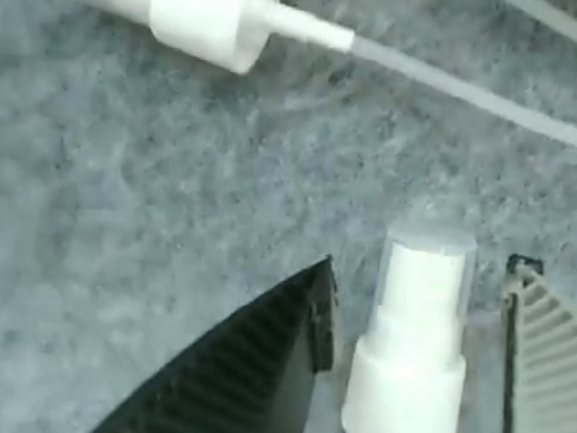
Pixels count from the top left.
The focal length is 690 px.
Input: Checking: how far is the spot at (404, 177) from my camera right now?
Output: roughly 138 millimeters
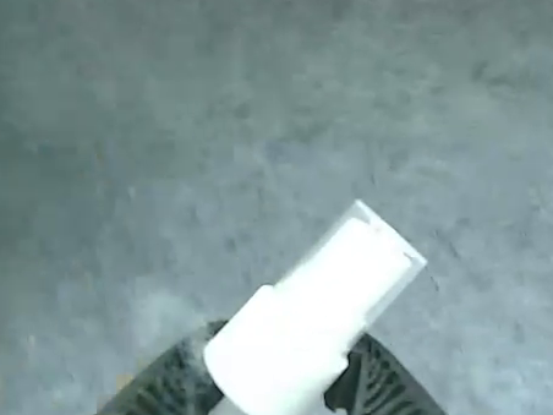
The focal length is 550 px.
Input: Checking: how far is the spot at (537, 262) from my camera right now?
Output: roughly 255 millimeters
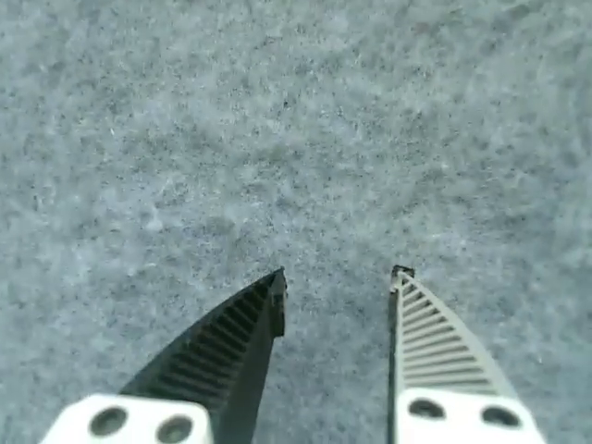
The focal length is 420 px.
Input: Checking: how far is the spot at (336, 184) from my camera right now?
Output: roughly 135 millimeters
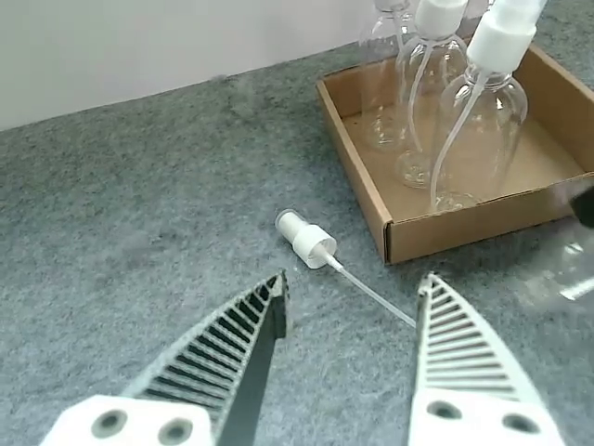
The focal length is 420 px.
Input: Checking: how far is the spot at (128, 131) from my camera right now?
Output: roughly 393 millimeters
